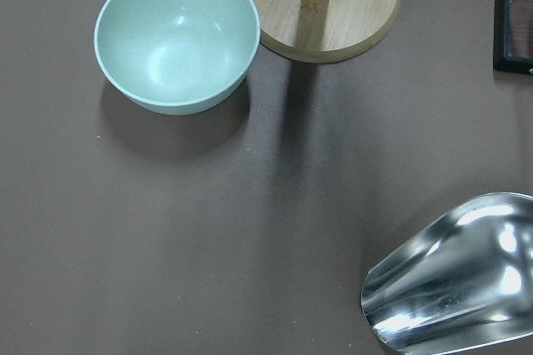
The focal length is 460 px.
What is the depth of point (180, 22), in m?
0.431
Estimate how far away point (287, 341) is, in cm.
35.3
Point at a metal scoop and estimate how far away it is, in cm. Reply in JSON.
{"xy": [453, 291], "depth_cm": 33.6}
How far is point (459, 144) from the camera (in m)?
0.390
